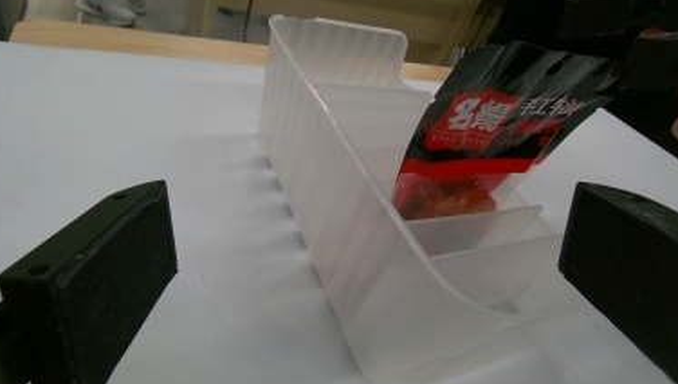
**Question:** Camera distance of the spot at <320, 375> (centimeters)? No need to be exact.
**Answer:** 19 centimeters

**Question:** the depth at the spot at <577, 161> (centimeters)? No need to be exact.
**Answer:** 46 centimeters

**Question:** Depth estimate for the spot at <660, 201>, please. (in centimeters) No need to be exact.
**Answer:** 45 centimeters

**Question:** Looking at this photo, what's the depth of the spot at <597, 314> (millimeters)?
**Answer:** 277 millimeters

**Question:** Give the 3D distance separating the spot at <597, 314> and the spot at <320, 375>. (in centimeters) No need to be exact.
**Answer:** 21 centimeters

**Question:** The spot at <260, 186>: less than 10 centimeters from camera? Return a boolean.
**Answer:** false

